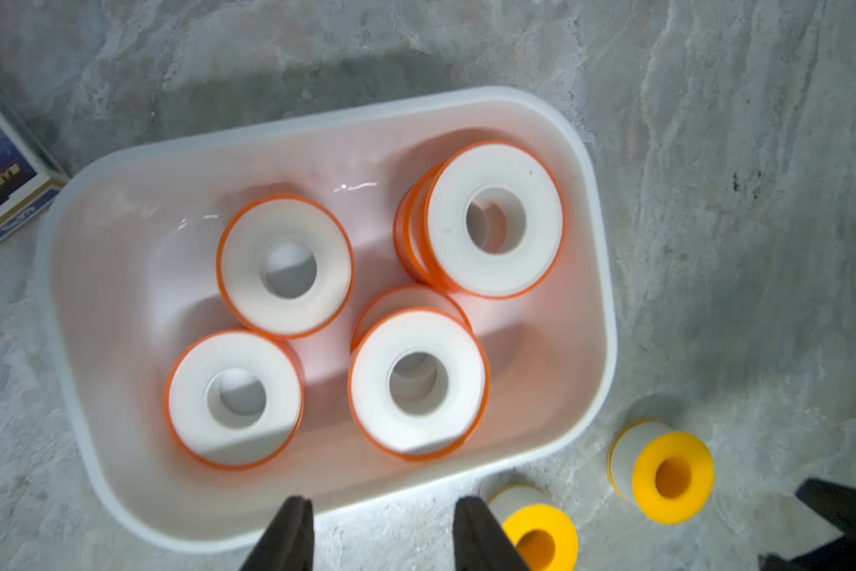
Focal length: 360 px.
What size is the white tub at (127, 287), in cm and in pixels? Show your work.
Real span ≈ 25.5 cm
Edge pixels: (59, 375), (606, 251)
Span in the image = √((606 − 59)² + (375 − 251)²) = 561 px
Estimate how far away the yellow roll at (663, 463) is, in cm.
22.3
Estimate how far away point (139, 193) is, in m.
0.170
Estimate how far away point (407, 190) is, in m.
0.224
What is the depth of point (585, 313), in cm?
19.0
